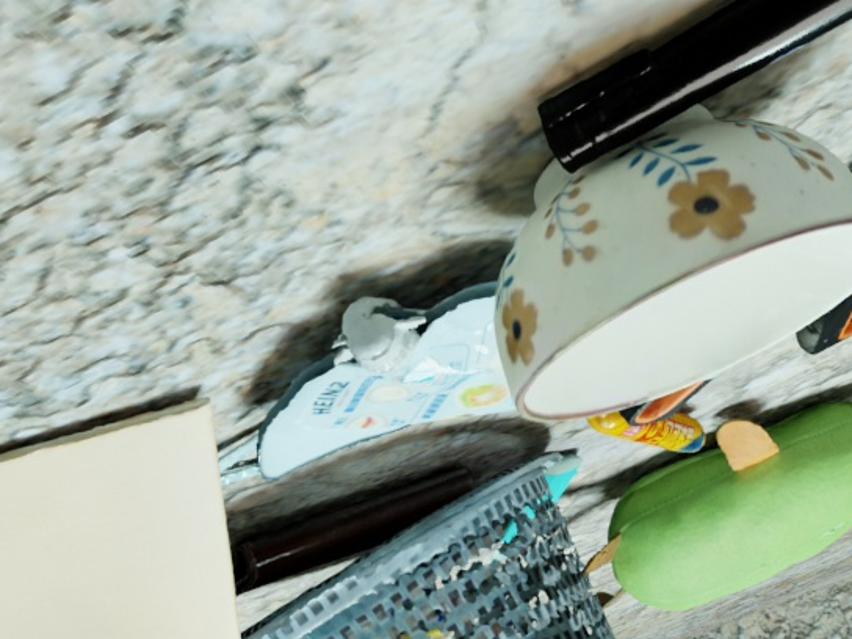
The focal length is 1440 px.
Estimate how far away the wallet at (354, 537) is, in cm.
74.1
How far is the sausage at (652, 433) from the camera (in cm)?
73.5
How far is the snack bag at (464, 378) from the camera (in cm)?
51.6
